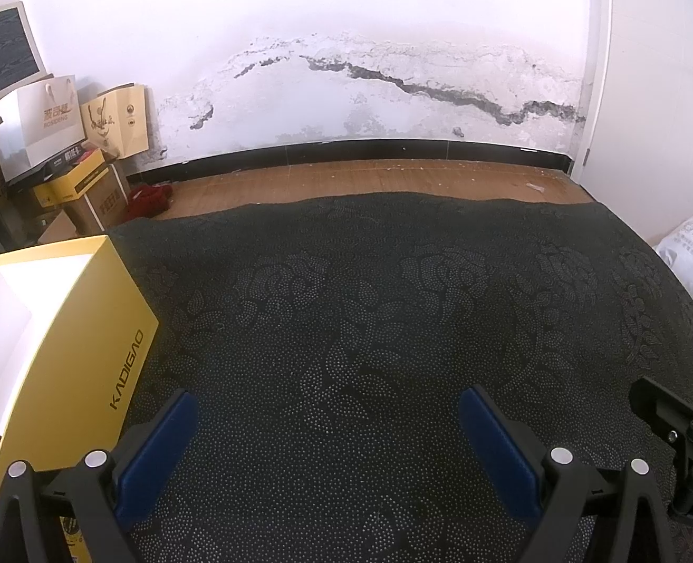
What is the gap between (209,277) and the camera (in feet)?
1.02

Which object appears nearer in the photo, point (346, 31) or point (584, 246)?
point (584, 246)

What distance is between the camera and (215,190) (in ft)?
4.42

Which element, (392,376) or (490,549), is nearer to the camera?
(490,549)

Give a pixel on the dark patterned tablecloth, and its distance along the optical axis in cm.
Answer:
(377, 325), 26.6 cm

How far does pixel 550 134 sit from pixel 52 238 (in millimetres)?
2328

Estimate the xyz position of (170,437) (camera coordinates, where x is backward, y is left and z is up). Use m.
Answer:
(-0.078, 0.052, -0.047)

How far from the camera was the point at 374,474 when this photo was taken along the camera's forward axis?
0.18 m

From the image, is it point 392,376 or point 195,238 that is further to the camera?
point 195,238

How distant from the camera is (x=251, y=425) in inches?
8.02

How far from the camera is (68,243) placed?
193 mm

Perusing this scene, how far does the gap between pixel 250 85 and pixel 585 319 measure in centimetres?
144.3

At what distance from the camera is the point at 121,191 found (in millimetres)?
1167

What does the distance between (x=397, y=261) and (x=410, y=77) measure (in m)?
1.29

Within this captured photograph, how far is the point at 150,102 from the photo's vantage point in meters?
1.14

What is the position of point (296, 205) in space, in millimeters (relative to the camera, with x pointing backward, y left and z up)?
(-403, 63, 98)

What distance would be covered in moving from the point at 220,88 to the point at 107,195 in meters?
0.68

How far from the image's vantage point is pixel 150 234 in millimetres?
373

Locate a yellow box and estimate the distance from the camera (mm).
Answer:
(77, 356), 152 mm
